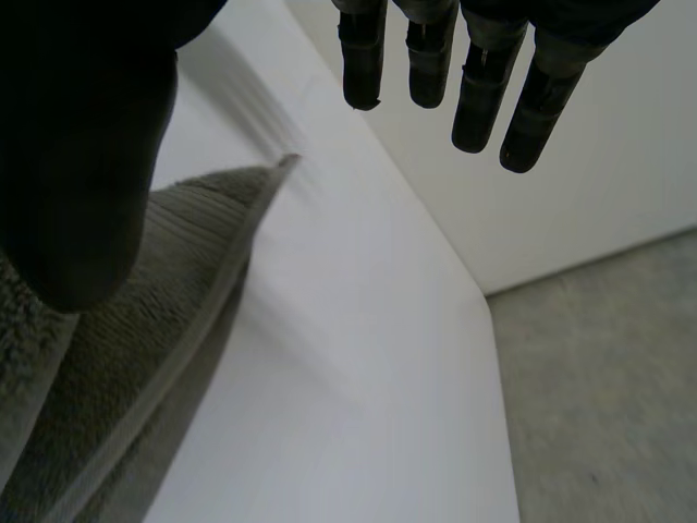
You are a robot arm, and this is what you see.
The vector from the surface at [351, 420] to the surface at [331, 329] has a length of 0.072 m.
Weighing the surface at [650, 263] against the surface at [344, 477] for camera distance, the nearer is the surface at [344, 477].
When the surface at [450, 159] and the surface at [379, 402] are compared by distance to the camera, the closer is the surface at [379, 402].
